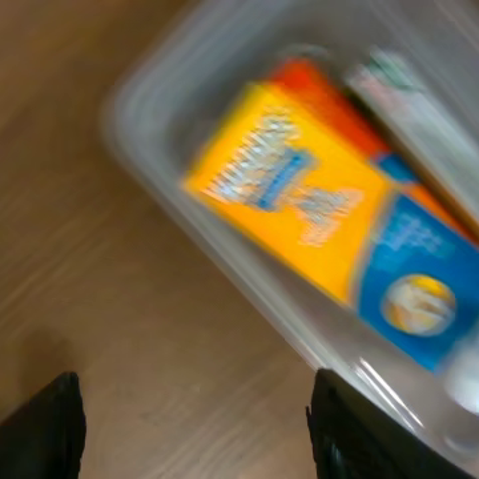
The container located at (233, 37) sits 23.0 centimetres from the gripper's fingertips.
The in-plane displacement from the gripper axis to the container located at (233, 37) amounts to 2.0 centimetres to the right and 6.8 centimetres up.
